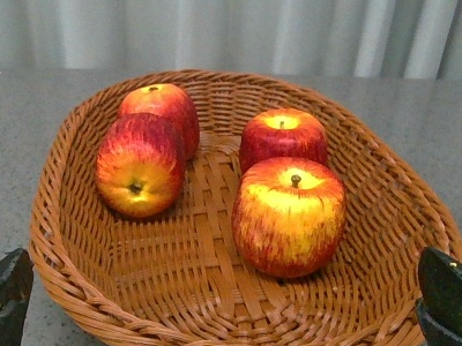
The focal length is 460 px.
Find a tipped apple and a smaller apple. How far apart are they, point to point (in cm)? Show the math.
Tipped apple: at (140, 166), depth ≈ 31.2 cm
Smaller apple: at (282, 136), depth ≈ 33.0 cm
Gap in the image plane ≈ 10.2 cm
Depth gap = 33.0 - 31.2 = 1.8 cm
Distance = sqrt(gap in the image plane^2 + depth gap^2) = sqrt(10.2^2 + 1.8^2) = 10.4 cm
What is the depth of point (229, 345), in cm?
17.8
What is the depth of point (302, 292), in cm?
27.4
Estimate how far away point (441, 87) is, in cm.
63.8
